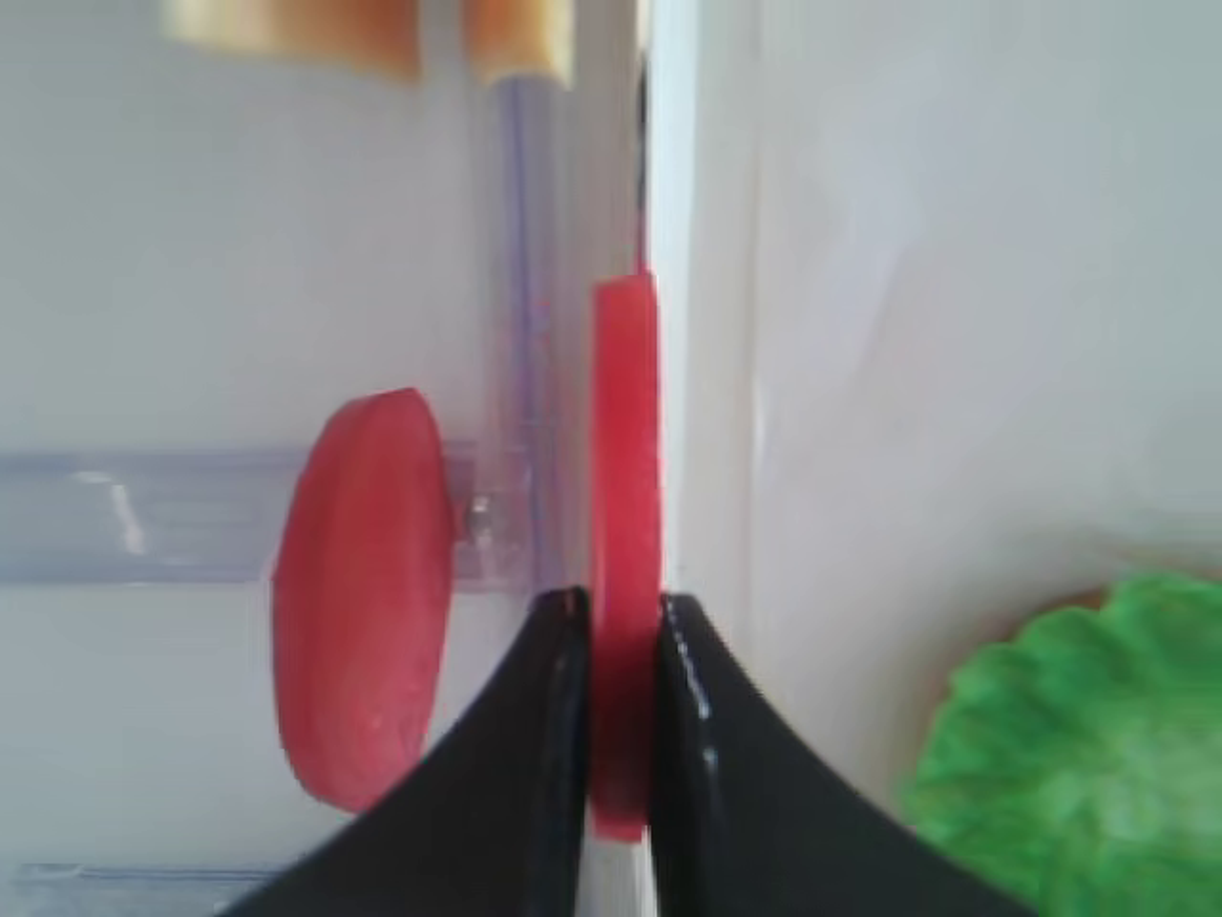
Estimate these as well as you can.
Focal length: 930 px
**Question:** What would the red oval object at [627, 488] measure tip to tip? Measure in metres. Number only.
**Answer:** 0.060

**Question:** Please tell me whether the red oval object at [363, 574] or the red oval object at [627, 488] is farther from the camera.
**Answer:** red oval object at [363, 574]

